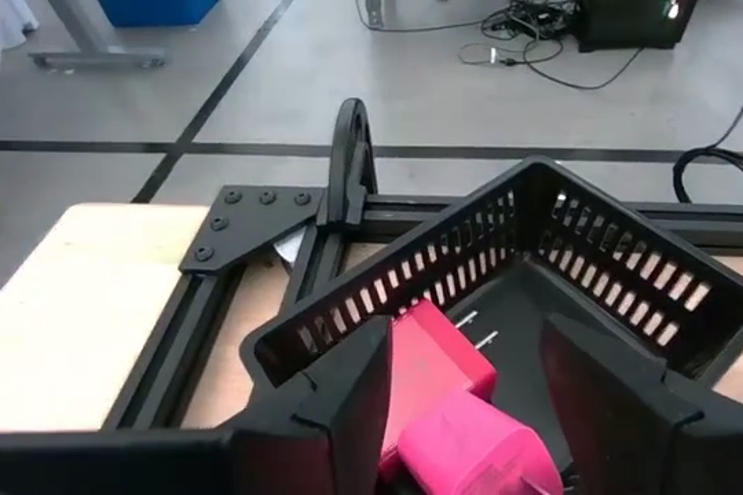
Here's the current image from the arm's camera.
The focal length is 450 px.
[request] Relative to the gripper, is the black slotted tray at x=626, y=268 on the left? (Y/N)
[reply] N.
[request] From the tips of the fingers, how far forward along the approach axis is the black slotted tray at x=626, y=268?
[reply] 83 mm.
